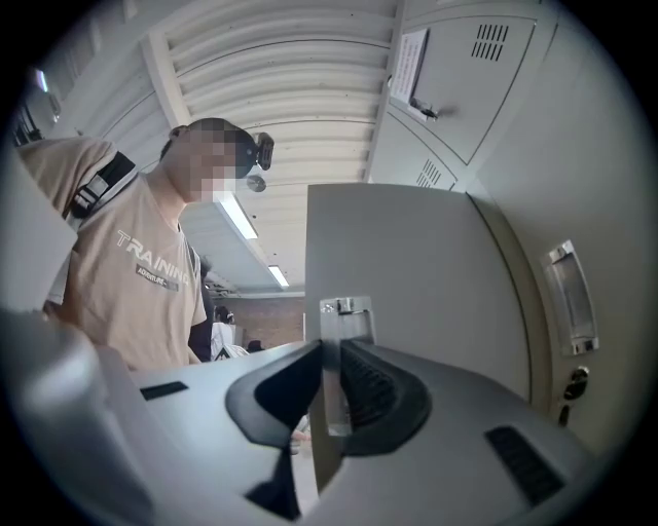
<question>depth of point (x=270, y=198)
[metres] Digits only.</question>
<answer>1.951</answer>
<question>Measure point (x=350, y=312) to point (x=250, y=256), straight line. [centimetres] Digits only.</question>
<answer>360.1</answer>
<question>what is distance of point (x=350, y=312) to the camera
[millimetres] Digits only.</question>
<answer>114</answer>
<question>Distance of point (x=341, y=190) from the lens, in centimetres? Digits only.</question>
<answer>14.9</answer>
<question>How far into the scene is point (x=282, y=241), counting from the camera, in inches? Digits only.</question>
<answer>113.1</answer>
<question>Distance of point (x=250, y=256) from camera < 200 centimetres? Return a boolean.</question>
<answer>false</answer>
